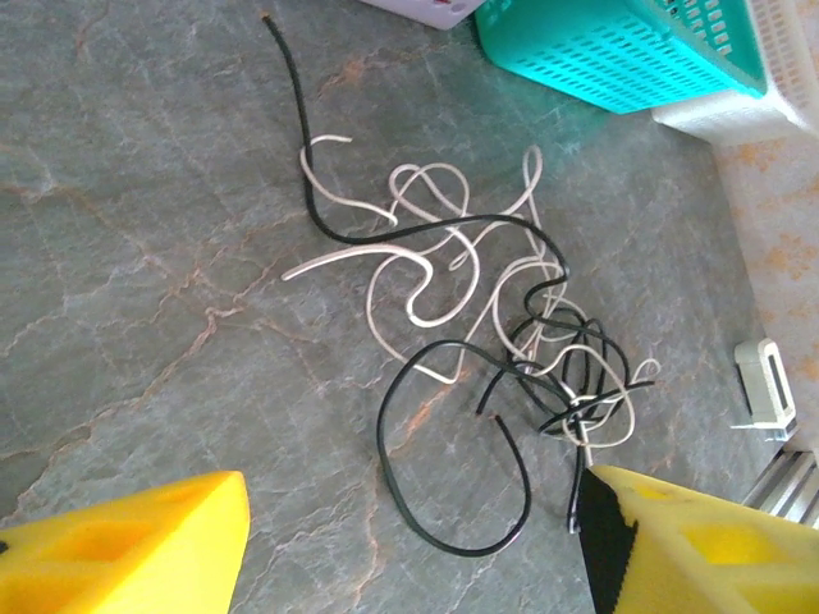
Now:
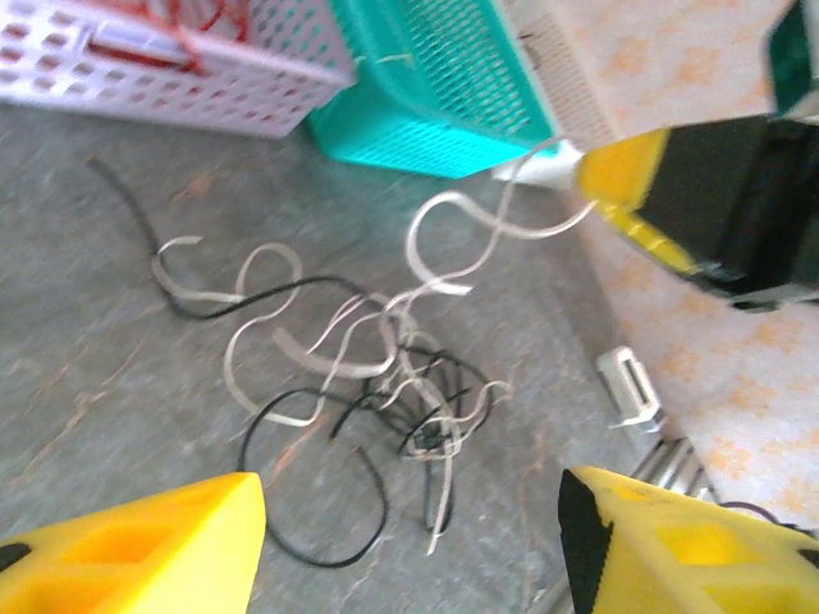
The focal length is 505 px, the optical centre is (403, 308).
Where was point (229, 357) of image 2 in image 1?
[372, 288]
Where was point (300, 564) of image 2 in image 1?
[424, 543]
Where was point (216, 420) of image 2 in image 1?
[353, 360]
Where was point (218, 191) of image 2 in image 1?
[373, 83]
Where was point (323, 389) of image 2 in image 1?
[465, 340]
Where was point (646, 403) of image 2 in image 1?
[785, 408]
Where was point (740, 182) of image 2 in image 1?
out of view
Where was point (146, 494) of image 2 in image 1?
[273, 438]
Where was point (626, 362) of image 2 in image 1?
[770, 358]
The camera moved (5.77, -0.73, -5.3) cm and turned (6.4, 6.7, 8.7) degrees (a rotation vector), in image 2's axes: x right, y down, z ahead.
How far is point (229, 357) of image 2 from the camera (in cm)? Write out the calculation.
In image 1: (372, 288)
Lens distortion: small
With the camera's turn undone = (372, 288) rotated by (-6.4, -6.7, -8.7) degrees = (314, 354)
Parallax in x = 314 - 229 = 85 px
Pixels from centre = 314 - 403 = -89 px
Depth = (focal length × move right - pixels from centre × move ahead) / parallax = (505 × 5.77 - (-89) × (-5.3)) / 85 = (2913.85 - 471.7) / 85 = 2442.15 / 85 = 28.7 cm
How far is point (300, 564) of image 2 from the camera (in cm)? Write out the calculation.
In image 1: (424, 543)
Lens distortion: small
With the camera's turn undone = (424, 543) rotated by (-6.4, -6.7, -8.7) degrees = (406, 613)
Parallax in x = 406 - 300 = 106 px
Pixels from centre = 406 - 403 = 3 px
Depth = (focal length × move right - pixels from centre × move ahead) / parallax = (505 × 5.77 - 3 × (-5.3)) / 106 = (2913.85 - (-15.9)) / 106 = 2929.75 / 106 = 27.6 cm
